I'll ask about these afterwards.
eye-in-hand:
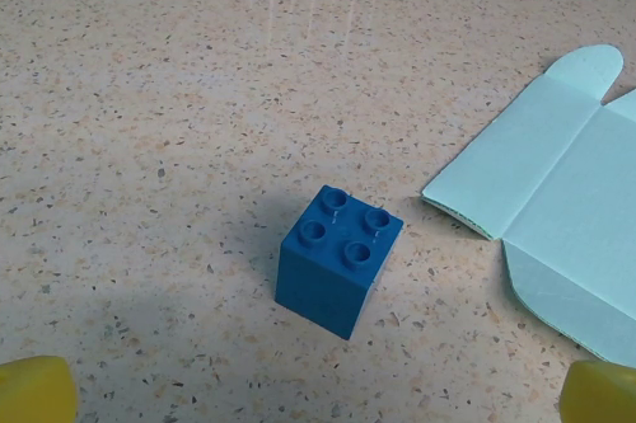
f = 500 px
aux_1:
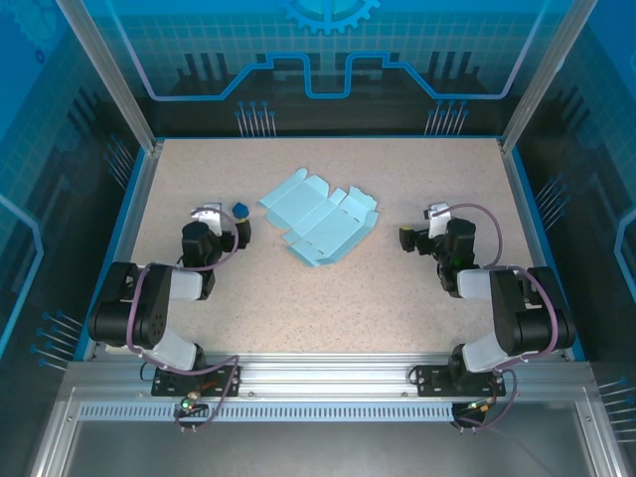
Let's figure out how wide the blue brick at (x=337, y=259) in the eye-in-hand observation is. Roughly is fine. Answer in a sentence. It measures about 3 centimetres.
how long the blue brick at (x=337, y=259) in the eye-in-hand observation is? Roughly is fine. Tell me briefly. around 5 centimetres
